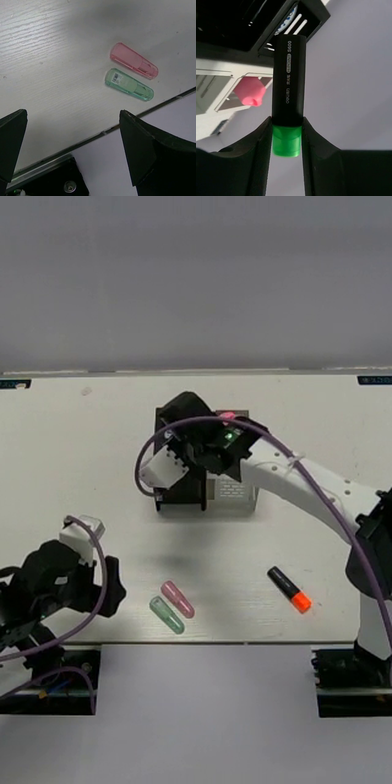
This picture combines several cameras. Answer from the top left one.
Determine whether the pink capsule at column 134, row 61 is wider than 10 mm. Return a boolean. true
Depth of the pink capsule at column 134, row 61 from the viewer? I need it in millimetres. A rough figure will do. 258 mm
